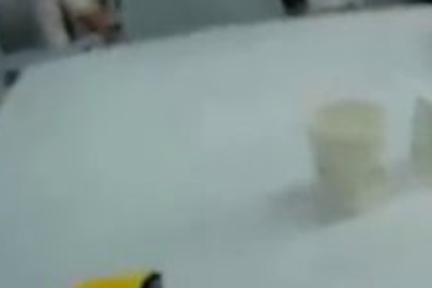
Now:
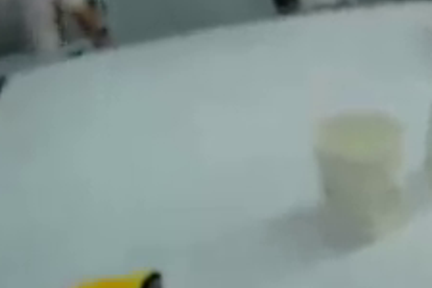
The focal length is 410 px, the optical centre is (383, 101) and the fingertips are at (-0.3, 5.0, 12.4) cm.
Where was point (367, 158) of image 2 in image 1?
[355, 140]
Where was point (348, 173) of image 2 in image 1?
[339, 155]
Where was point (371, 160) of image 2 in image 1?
[358, 142]
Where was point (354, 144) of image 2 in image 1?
[345, 129]
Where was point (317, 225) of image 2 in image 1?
[311, 203]
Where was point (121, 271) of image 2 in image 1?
[123, 267]
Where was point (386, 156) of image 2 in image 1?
[372, 141]
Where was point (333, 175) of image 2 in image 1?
[325, 157]
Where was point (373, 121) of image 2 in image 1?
[362, 109]
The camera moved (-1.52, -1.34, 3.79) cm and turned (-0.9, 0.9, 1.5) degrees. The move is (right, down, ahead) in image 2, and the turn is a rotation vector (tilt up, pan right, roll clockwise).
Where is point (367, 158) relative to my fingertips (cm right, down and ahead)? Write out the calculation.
In image 1: (355, 140)
Lens distortion: small
Without the rotation = (355, 140) rotated by (0.9, -0.9, -1.5) degrees = (350, 134)
Shift in y = 134 - 158 = -24 px
Pixels from centre = 134 - 101 = 33 px
Depth = (focal length * move down - pixels from centre * move ahead) / shift = (410 * (-1.34) - 33 * 3.79) / (-24) = (-549.4 - 125.07) / (-24) = -674.47 / (-24) = 28.1 cm
Right of the camera = (x - centre x) * depth / focal length = (367 - 383) * 28.1 / 410 = -1.1 cm
Down from the camera = (y - centre y) * depth / focal length = (158 - 101) * 28.1 / 410 = 3.9 cm
From the fingertips = (right, down, depth) - fingertips = (-1.1, 3.9, 28.1) - (-0.3, 5.0, 12.4) = (-0.8, -1.1, 15.7) cm
Would the fingertips close on that exact spot? no
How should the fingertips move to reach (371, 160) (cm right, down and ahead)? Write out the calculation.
In image 1: (358, 142)
Lens distortion: small
Without the rotation = (358, 142) rotated by (0.9, -0.9, -1.5) degrees = (353, 136)
Shift in y = 136 - 160 = -24 px
Pixels from centre = 136 - 101 = 35 px
Depth = (focal length * move down - pixels from centre * move ahead) / shift = (410 * (-1.34) - 35 * 3.79) / (-24) = (-549.4 - 132.65) / (-24) = -682.05 / (-24) = 28.4 cm
Right of the camera = (x - centre x) * depth / focal length = (371 - 383) * 28.4 / 410 = -0.8 cm
Down from the camera = (y - centre y) * depth / focal length = (160 - 101) * 28.4 / 410 = 4.1 cm
From the fingertips = (right, down, depth) - fingertips = (-0.8, 4.1, 28.4) - (-0.3, 5.0, 12.4) = (-0.5, -0.9, 16.0) cm
Would the fingertips close on that exact spot? no
